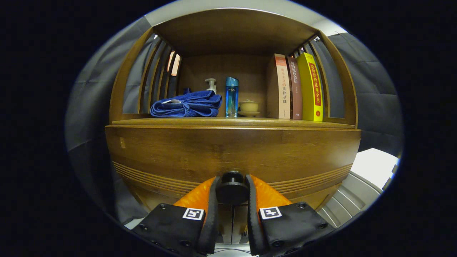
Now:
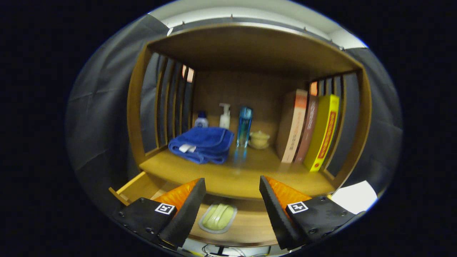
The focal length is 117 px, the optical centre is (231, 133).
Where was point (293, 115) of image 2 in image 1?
[277, 72]
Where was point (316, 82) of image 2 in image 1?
[292, 55]
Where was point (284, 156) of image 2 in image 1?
[280, 112]
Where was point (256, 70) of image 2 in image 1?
[237, 50]
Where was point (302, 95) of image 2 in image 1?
[280, 57]
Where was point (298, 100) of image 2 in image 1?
[278, 60]
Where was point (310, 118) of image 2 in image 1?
[293, 74]
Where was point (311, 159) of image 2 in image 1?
[309, 109]
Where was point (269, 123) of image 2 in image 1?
[256, 93]
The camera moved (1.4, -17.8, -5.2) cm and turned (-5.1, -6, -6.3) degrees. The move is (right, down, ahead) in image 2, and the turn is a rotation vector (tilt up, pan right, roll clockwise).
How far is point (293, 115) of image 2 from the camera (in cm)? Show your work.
Same point in image 1: (277, 72)
Lens distortion: too large to triangulate
Depth ≈ 32.8 cm
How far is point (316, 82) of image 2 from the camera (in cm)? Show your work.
Same point in image 1: (292, 55)
Lens distortion: too large to triangulate
Depth ≈ 36.1 cm
